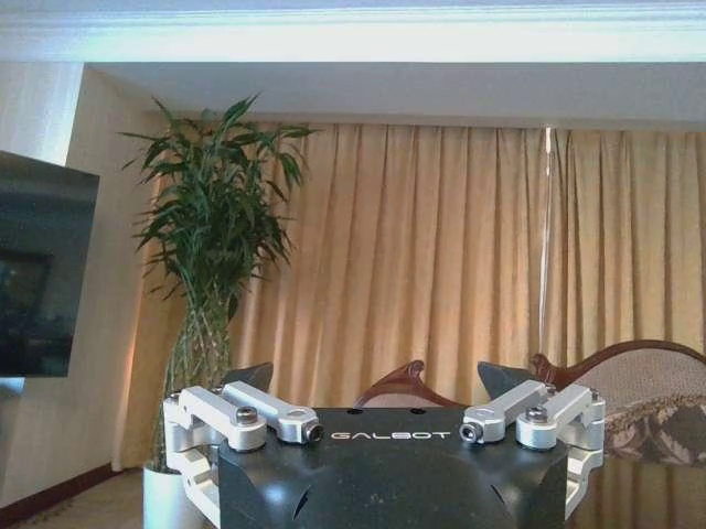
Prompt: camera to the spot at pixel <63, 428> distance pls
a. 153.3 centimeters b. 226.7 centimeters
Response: b

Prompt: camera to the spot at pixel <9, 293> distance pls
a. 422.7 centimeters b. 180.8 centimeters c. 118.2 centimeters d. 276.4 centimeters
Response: b

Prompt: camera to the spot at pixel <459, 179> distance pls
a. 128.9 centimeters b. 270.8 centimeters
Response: b

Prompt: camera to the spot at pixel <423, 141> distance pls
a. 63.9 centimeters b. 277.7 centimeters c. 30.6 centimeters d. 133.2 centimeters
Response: b

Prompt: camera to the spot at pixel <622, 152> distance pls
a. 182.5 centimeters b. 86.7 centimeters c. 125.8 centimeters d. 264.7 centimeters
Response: d

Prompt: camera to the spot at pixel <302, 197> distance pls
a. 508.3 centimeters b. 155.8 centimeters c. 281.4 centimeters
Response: c

